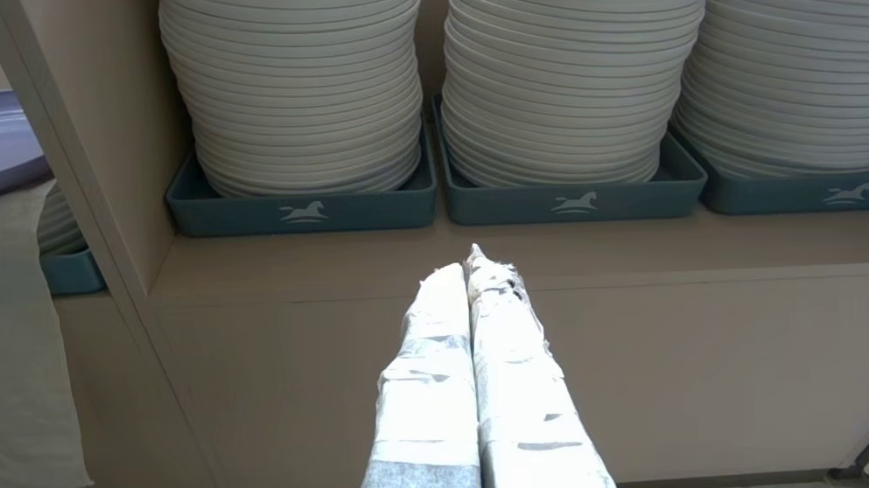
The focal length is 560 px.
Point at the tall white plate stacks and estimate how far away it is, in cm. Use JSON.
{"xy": [296, 88], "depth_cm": 47.1}
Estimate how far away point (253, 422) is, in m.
0.607
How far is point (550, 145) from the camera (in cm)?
51.5
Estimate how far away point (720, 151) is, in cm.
57.0
